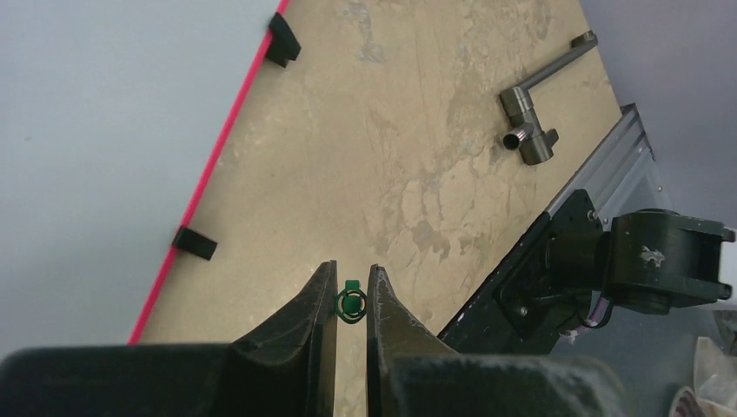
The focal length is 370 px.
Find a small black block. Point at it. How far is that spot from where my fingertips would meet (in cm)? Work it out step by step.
Where the fingertips would meet: pixel (354, 273), depth: about 14.8 cm
Small black block: pixel (190, 242), depth: about 21.8 cm
Ahead = object depth - fingertip depth = 21.8 - 14.8 = 7.0 cm
Right of the fingertips: about -10.0 cm
Down from the fingertips: about -0.6 cm
Distance = sqrt(ahead^2 + right^2 + down^2) = sqrt(7.0^2 + (-10.0)^2 + (-0.6)^2) = 12.2 cm
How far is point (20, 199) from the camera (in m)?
0.15
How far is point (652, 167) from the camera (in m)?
0.57
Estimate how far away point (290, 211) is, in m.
0.28
